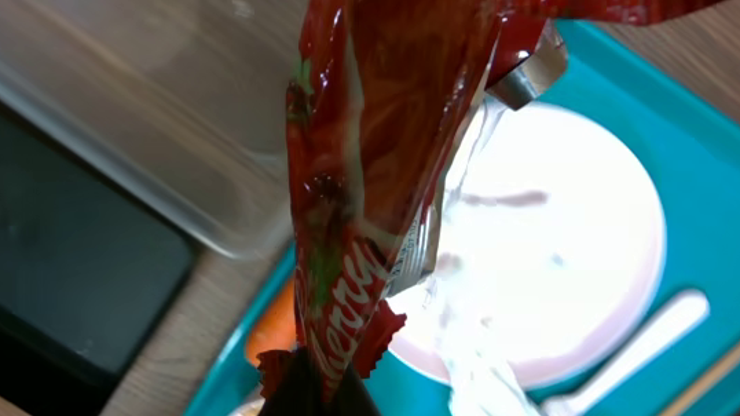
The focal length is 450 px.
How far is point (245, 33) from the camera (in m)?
0.275
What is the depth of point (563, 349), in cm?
29.2
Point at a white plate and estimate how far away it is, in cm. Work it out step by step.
Location: (560, 255)
Endpoints: (485, 147), (626, 334)
Span in pixels = sqrt((626 - 485)^2 + (334 - 147)^2) = 234 px
Physical span ≈ 14.8 cm
Distance = focal length * physical span / span in pixels = 450 * 14.8 / 234 = 28.5 cm
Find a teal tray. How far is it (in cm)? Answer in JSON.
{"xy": [698, 153], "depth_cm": 26.5}
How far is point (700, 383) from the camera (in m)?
0.301
